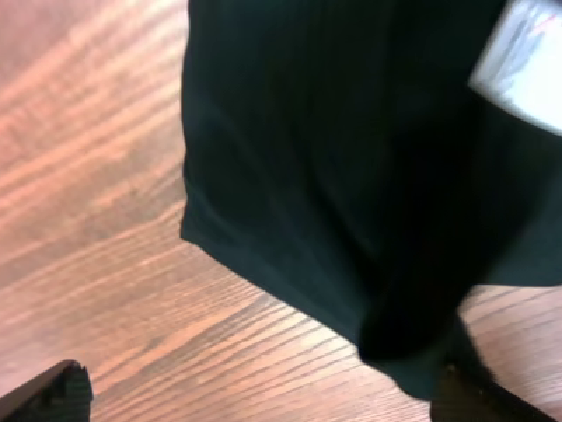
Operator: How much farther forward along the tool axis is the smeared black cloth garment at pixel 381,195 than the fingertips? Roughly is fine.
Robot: 129 millimetres forward.
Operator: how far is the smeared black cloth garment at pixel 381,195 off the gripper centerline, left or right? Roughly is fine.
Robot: Just about 56 millimetres to the right.
